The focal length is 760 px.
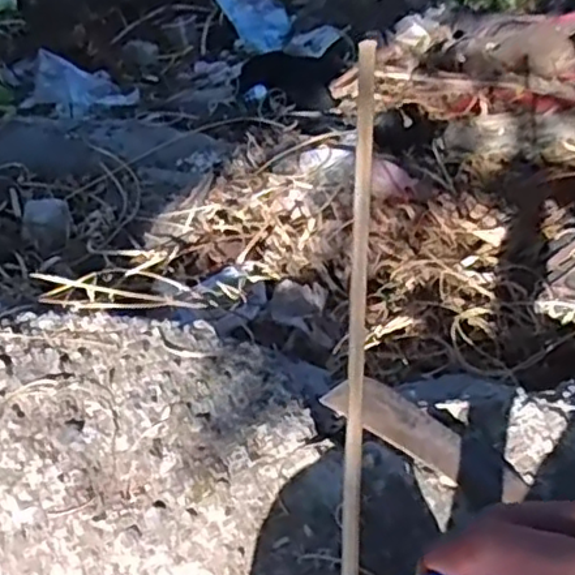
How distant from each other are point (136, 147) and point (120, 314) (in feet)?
1.608

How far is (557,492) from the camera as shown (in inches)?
27.04

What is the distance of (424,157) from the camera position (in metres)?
1.297

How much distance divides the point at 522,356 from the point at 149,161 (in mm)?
665

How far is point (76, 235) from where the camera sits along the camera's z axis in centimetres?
110.4

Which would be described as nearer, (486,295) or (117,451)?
(117,451)

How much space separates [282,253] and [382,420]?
0.405 m

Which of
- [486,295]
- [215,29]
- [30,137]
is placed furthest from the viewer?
[215,29]

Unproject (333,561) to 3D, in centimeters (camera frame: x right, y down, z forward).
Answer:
(4.1, 24.2, 66.0)

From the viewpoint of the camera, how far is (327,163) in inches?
47.41

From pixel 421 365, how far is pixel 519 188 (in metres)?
0.431

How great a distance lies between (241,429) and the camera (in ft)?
2.417

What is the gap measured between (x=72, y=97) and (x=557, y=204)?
0.994m

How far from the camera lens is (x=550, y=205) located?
1.208 m

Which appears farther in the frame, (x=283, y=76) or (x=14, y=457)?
(x=283, y=76)

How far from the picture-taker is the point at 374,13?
7.701 feet

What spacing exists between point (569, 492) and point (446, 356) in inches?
11.51

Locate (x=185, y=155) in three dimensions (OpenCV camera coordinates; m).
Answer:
(-0.169, -0.217, 1.263)

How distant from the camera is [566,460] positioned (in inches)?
28.46

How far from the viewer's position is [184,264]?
1067mm

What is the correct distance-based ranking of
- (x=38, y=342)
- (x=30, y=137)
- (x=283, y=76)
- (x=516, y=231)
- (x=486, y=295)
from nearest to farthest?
(x=38, y=342) < (x=486, y=295) < (x=516, y=231) < (x=30, y=137) < (x=283, y=76)

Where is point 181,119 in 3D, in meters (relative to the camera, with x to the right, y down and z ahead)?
(-0.189, -0.298, 1.361)

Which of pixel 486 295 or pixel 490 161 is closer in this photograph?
pixel 486 295
